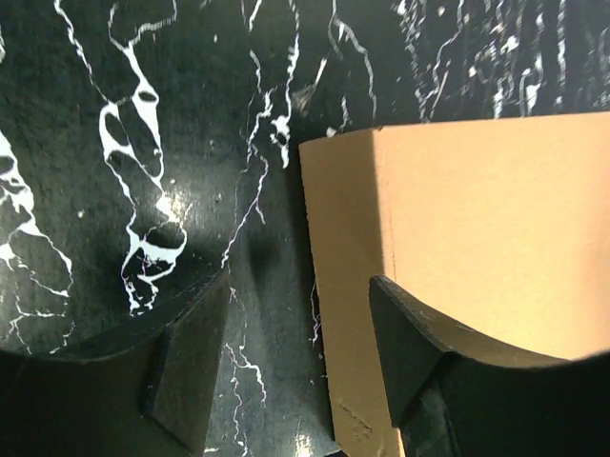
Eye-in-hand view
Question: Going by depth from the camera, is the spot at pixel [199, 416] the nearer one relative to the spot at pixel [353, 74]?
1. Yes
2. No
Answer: 1. Yes

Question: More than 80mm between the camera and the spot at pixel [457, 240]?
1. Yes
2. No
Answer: 1. Yes

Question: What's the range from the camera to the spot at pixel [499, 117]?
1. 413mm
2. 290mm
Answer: 2. 290mm

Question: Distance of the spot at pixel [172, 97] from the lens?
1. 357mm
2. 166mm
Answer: 2. 166mm

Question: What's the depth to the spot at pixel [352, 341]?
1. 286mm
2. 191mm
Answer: 2. 191mm

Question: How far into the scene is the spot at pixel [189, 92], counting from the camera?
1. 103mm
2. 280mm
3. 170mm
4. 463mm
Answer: 3. 170mm

